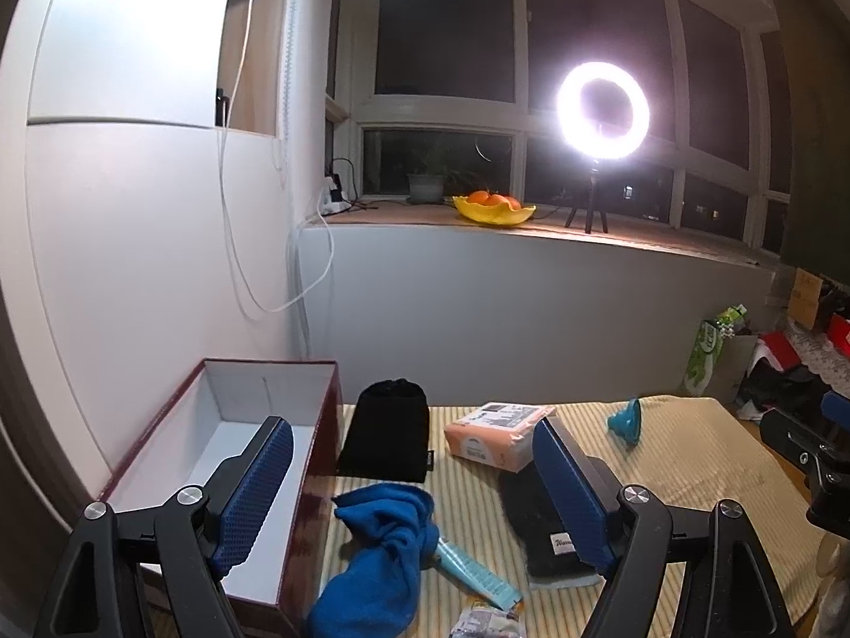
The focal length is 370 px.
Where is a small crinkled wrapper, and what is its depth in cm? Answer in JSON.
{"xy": [488, 631], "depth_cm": 20.3}
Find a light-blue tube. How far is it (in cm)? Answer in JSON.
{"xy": [473, 565], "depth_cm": 26.8}
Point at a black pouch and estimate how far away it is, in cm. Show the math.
Location: (387, 432)
Edges: (349, 426), (429, 432)
Size in pixels = √((429 − 349)² + (432 − 426)²) = 80 px
True size ≈ 10.0 cm
Distance from the camera = focal length × true size ÷ size in pixels = 370 × 10.0 ÷ 80 = 46.2 cm
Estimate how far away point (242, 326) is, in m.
0.547
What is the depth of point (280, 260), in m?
0.704
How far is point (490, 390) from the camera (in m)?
0.924
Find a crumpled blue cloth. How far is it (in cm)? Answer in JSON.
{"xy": [372, 568], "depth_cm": 24.7}
